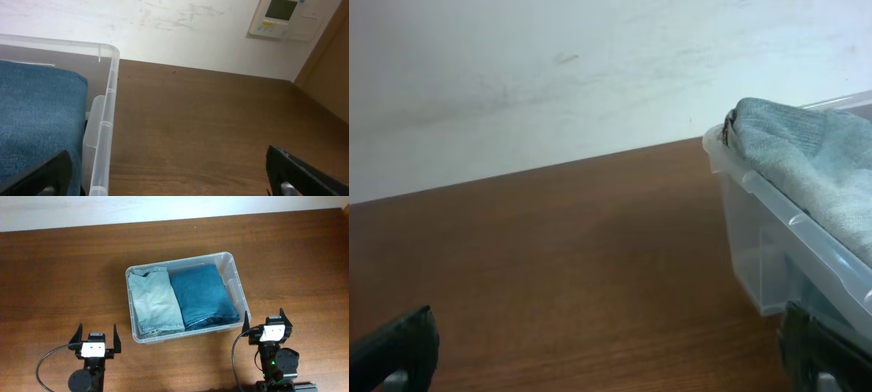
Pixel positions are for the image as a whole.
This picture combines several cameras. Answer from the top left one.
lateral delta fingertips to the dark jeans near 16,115 left by 14.6cm
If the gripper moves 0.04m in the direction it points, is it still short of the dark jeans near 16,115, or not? yep
